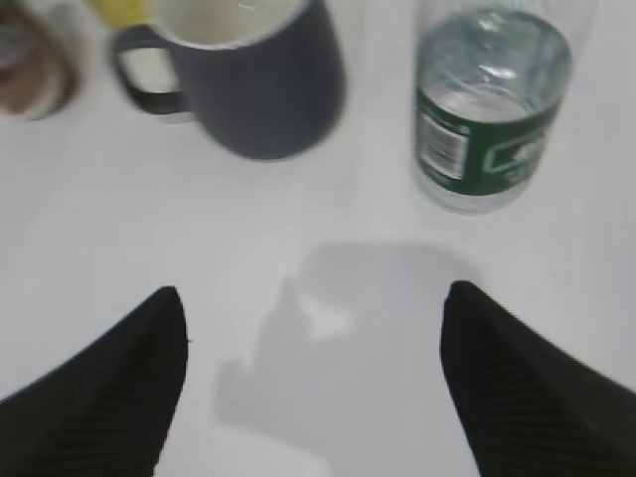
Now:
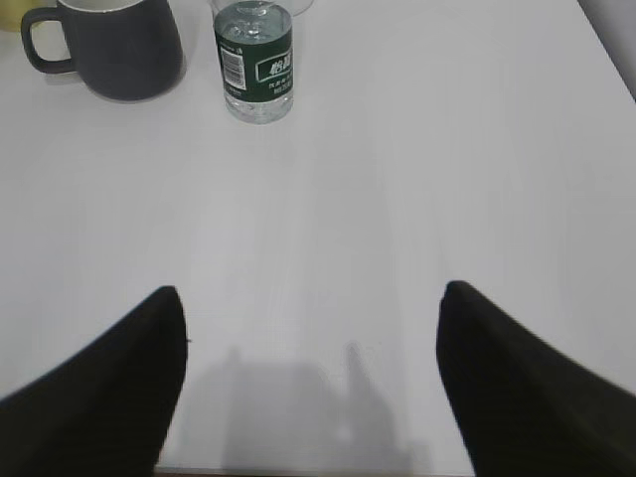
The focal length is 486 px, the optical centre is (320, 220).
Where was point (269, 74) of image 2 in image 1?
[511, 159]
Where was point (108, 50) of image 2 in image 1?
[234, 103]
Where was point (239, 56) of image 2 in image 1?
[462, 136]
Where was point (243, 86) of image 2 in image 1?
[457, 175]
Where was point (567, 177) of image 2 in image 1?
out of view
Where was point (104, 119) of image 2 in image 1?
[228, 189]
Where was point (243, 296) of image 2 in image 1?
out of view
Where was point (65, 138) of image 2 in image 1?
[173, 221]
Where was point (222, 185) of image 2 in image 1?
[401, 342]
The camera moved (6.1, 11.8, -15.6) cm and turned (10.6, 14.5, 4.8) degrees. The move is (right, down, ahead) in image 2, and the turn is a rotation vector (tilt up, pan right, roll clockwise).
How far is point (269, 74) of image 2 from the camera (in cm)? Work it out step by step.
Same point in image 1: (511, 159)
Lens distortion: small
Corrected for the turn = (511, 159) rotated by (-10.6, -14.5, -4.8) degrees = (377, 241)
Parallax in y = 241 - 74 = 167 px
Pixels from centre = 241 - 220 = 21 px
Depth = (focal length * move down - pixels from centre * move ahead) / parallax = (486 * 11.8 - 21 * (-15.6)) / 167 = (5734.8 - (-327.6)) / 167 = 6062.4 / 167 = 36.3 cm
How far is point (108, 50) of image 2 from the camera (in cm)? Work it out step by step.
Same point in image 1: (234, 103)
Lens distortion: small
Corrected for the turn = (234, 103) rotated by (-10.6, -14.5, -4.8) degrees = (96, 203)
Parallax in y = 203 - 50 = 153 px
Pixels from centre = 203 - 220 = -17 px
Depth = (focal length * move down - pixels from centre * move ahead) / parallax = (486 * 11.8 - (-17) * (-15.6)) / 153 = (5734.8 - 265.2) / 153 = 5469.6 / 153 = 35.7 cm
